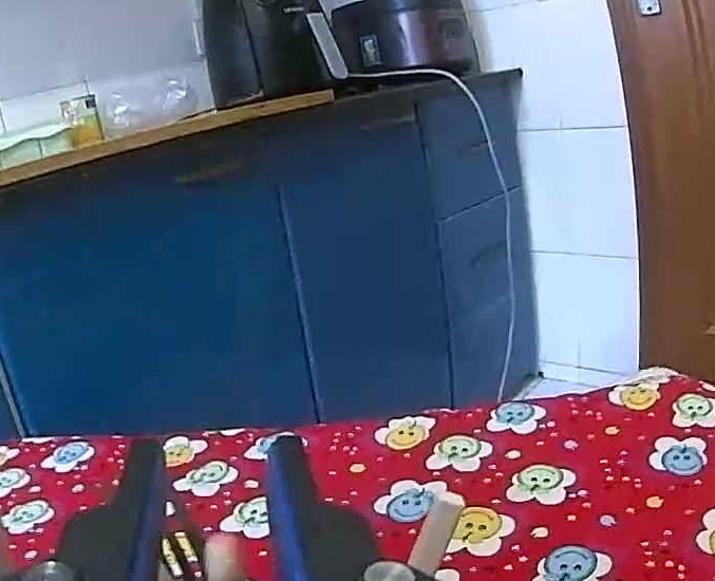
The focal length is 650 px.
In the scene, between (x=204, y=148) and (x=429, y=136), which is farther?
(x=429, y=136)

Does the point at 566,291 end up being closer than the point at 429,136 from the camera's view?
No

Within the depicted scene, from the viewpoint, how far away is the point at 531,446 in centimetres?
38.0

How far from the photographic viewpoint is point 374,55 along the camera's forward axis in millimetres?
1377

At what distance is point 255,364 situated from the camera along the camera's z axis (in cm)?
96.3

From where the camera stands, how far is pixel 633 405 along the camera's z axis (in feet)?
1.311

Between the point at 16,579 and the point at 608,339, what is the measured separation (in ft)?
5.279

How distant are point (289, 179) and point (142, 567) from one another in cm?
92.8

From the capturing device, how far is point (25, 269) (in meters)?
0.684

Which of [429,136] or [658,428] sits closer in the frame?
[658,428]

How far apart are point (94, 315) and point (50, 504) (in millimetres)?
413

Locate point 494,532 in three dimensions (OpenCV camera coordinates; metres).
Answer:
(0.074, 0.121, 0.311)

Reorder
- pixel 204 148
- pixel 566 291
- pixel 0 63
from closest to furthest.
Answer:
1. pixel 204 148
2. pixel 0 63
3. pixel 566 291

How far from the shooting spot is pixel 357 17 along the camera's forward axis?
138.2cm

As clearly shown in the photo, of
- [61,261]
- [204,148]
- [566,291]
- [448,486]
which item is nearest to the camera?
[448,486]

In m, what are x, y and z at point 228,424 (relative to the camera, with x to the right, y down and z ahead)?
(-0.188, 0.200, 0.937)

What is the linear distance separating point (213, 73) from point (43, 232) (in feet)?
2.256

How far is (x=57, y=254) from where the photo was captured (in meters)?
0.714

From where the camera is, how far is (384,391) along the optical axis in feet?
3.959

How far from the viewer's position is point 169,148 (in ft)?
2.671

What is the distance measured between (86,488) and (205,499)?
9.2 centimetres

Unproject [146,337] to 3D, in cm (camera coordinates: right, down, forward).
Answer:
(-27.6, 6.3, 81.8)

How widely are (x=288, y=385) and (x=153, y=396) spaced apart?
0.250 m
